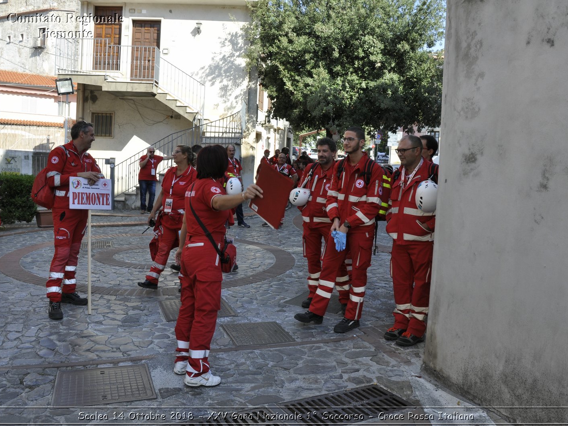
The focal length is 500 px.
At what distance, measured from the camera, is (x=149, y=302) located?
639 cm

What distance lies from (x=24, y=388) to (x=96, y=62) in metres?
19.2

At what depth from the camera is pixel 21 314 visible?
223 inches

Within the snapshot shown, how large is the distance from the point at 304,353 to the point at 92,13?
20.5 m

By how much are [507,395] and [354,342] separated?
1856 millimetres

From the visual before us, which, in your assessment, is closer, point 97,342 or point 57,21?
point 97,342

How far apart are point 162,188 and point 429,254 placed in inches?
152

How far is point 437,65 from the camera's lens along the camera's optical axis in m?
20.2

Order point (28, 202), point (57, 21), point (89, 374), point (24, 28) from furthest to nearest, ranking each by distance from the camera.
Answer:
point (24, 28) > point (57, 21) > point (28, 202) > point (89, 374)

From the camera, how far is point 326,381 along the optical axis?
4.21 m

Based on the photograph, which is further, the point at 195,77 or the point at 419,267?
the point at 195,77

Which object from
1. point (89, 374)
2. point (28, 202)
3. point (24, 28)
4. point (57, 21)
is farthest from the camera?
point (24, 28)

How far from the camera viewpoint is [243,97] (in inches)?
825

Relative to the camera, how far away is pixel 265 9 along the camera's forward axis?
19.6m

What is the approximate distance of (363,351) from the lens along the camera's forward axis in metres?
4.92

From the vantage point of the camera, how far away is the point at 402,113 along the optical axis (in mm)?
19273

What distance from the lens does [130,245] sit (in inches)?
410

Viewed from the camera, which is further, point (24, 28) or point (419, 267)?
point (24, 28)

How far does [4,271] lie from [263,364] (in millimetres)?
5319

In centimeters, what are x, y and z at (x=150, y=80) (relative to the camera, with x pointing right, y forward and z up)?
(-540, 2011, 534)

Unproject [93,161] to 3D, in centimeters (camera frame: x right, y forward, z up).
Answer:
(-237, 618, 64)

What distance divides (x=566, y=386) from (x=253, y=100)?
19008 mm

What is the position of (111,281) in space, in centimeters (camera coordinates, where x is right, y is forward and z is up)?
(-255, 735, -102)
